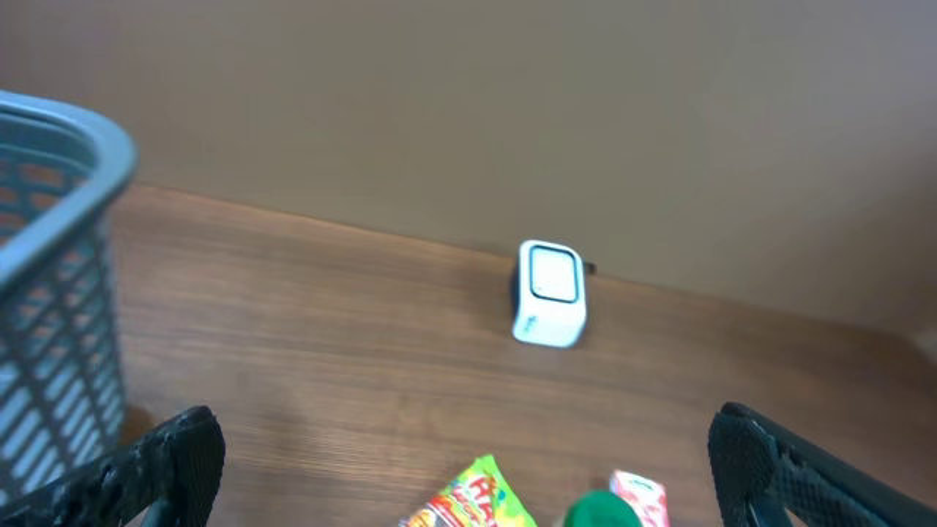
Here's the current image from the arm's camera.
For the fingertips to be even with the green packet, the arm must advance 223 mm.
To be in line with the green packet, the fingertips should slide 6 mm to the right.
